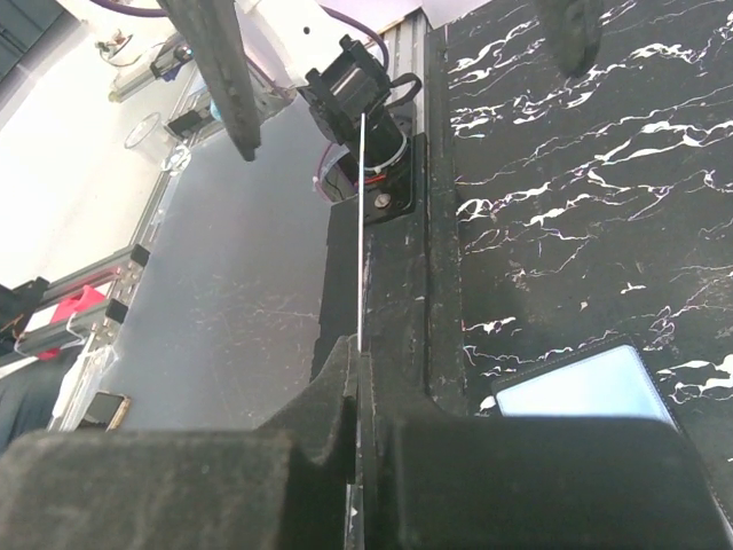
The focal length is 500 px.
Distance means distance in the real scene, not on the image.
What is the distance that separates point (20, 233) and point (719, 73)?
1.838 metres

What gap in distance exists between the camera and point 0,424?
2.922ft

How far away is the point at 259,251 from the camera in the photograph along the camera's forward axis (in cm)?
65.1

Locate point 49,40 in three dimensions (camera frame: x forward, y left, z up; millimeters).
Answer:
(2492, 1596, 1180)

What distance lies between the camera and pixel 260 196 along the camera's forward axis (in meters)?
0.729

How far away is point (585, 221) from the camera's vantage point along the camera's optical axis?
16.07 inches

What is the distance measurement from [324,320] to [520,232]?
210mm

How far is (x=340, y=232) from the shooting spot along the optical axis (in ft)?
1.890

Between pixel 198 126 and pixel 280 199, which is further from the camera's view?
pixel 198 126

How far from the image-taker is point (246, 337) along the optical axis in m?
0.565

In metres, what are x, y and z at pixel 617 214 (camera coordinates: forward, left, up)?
(0.396, -0.202, 0.048)

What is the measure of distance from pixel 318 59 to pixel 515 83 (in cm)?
22.7

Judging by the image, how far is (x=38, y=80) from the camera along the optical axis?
2.384 metres

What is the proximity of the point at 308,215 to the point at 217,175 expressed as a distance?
0.302m

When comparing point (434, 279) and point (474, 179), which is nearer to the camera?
point (434, 279)

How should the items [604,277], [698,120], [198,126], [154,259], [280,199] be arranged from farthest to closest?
1. [198,126]
2. [154,259]
3. [280,199]
4. [698,120]
5. [604,277]

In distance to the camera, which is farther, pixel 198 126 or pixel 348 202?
pixel 198 126

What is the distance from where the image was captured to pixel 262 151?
81.0 cm

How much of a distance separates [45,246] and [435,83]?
128.0 cm

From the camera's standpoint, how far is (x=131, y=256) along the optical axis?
0.816 meters

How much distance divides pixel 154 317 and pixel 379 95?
1.464 feet

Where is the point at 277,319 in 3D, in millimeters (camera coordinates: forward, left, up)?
(552, 99, -49)

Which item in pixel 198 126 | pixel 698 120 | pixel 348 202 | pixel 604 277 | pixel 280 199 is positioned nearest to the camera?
pixel 604 277
